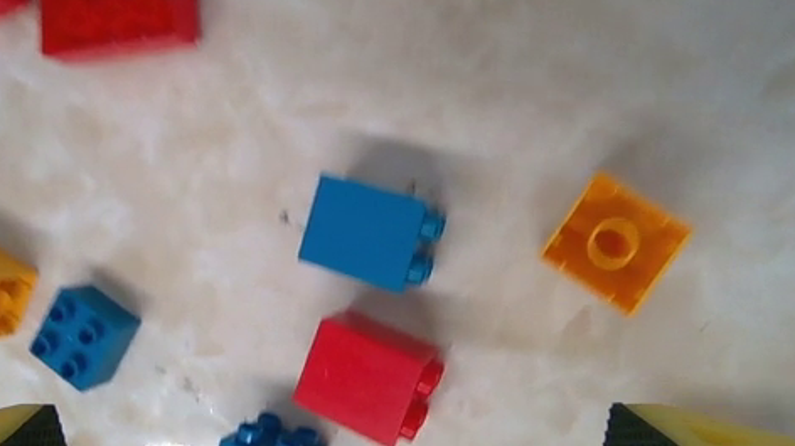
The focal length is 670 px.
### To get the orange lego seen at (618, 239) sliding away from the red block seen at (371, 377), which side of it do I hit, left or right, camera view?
left

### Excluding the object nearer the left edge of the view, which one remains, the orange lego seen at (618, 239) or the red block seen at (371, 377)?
the orange lego

